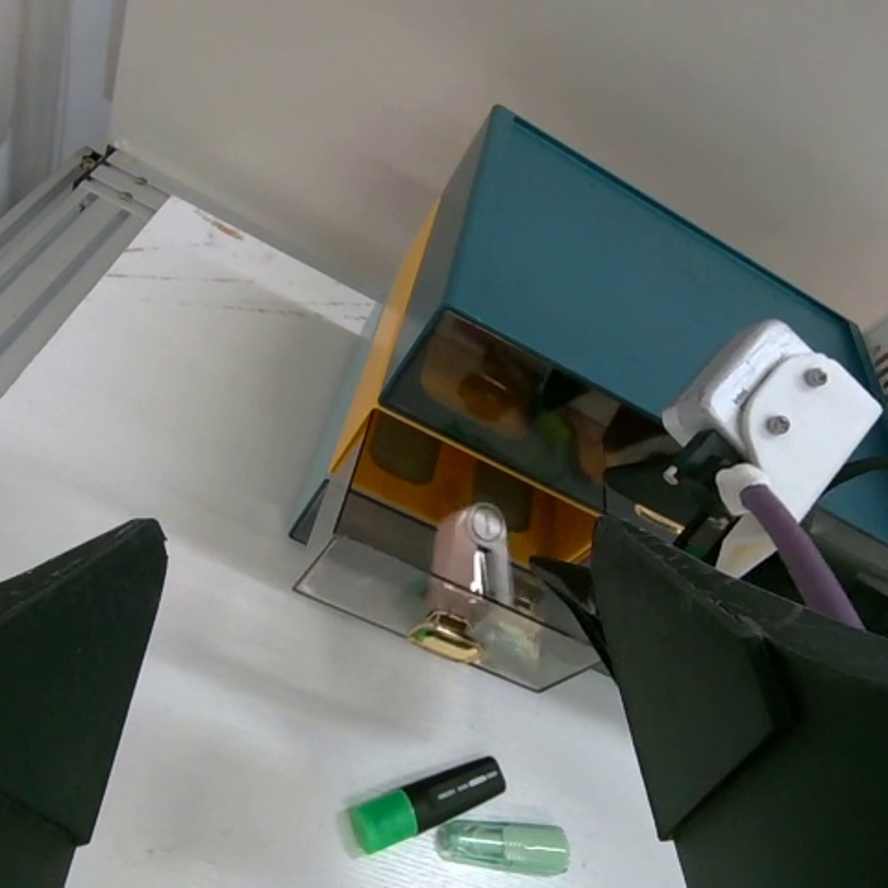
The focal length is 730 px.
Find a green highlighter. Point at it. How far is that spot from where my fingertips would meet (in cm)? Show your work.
Where the fingertips would meet: pixel (372, 533), depth ≈ 14.9 cm
Green highlighter: pixel (398, 814), depth ≈ 40.9 cm
Forward = object depth - fingertip depth = 40.9 - 14.9 = 26.0 cm
Right of the fingertips ≈ 0.4 cm
Down from the fingertips ≈ 18.8 cm
Distance = sqrt(forward^2 + right^2 + down^2) = sqrt(26.0^2 + 0.4^2 + 18.8^2) = 32.1 cm
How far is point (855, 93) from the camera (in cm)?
50.4
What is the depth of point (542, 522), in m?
0.487
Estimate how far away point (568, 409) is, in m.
0.365
